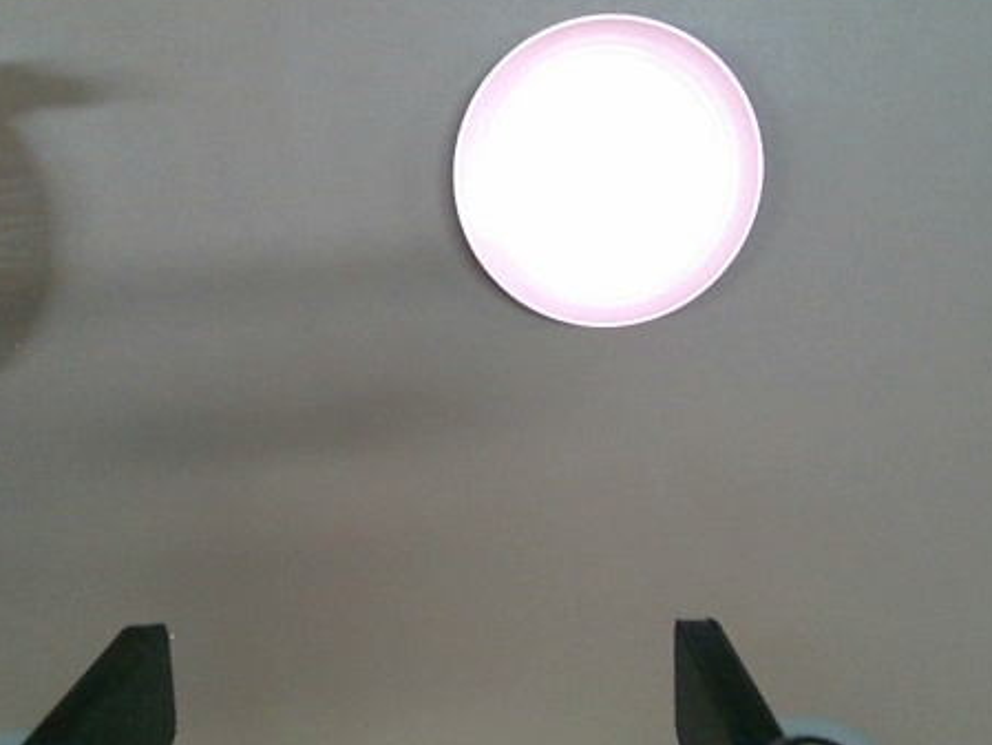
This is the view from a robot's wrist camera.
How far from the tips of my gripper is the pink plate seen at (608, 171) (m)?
approx. 0.436 m
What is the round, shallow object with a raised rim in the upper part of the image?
A plate or shallow dish.
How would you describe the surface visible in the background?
It is a plain, smooth, greyish-brown surface with some soft shadows across it.
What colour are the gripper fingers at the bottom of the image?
The gripper fingers are black.
